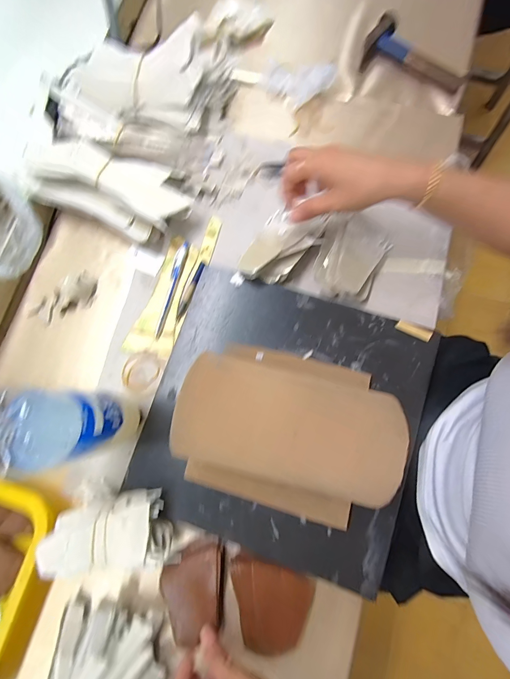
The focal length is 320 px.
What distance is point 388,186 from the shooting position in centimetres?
31.9

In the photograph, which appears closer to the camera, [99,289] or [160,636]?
[160,636]

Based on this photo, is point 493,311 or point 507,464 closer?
point 507,464

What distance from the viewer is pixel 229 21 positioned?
0.494m

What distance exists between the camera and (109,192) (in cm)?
40.3

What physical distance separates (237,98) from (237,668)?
2.319 ft

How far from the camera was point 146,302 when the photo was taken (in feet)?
1.422

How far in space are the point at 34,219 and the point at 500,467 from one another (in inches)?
22.26

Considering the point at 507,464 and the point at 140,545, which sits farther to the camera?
the point at 140,545

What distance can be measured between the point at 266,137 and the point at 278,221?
0.485 feet

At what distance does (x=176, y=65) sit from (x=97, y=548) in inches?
22.63

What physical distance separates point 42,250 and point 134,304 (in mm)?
162

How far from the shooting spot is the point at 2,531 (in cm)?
37.5

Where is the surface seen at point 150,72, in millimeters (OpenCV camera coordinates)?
(-138, -353, 426)

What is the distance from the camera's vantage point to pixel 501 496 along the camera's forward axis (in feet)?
0.673

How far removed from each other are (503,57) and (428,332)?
128.7 centimetres

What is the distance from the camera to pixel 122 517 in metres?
0.334

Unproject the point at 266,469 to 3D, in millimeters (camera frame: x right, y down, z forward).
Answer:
(10, 115, 281)

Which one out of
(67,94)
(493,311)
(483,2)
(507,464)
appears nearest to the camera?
(507,464)

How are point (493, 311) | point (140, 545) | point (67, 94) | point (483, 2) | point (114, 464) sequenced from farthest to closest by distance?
point (483, 2) > point (493, 311) > point (67, 94) > point (114, 464) > point (140, 545)

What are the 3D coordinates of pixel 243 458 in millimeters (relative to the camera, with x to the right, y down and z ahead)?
(-10, 105, 281)

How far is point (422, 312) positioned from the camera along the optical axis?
0.393 m

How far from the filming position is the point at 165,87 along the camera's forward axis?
1.415ft
